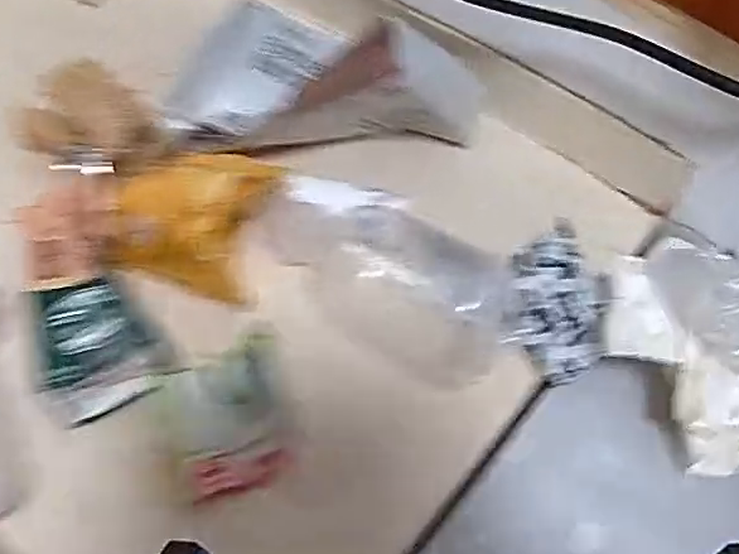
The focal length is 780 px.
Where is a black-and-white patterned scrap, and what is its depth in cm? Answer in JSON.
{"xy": [558, 295], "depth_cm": 32.7}
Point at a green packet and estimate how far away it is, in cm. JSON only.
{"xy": [85, 333], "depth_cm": 27.0}
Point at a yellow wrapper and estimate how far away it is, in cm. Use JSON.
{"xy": [192, 220], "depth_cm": 29.8}
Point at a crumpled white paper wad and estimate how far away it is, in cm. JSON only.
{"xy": [721, 384], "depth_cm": 30.3}
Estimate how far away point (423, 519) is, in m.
0.29
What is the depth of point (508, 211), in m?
0.39
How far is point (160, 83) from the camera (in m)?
0.40
